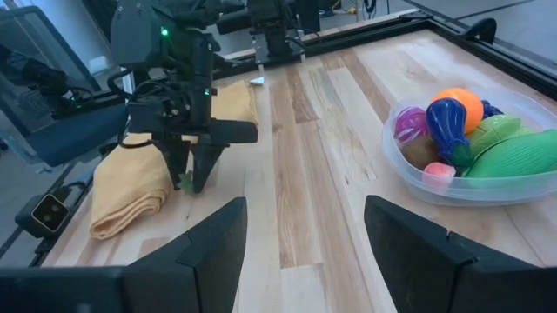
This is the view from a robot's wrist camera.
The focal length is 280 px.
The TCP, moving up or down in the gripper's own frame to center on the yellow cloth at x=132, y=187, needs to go 131 millimeters down.
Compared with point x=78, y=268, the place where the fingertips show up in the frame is higher.
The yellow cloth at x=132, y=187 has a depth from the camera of 416 millimeters.
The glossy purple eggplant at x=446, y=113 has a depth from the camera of 281 millimeters.
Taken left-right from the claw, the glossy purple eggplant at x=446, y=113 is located 155 millimeters right.
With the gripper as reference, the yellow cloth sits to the left.
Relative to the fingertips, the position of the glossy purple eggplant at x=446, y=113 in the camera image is higher.
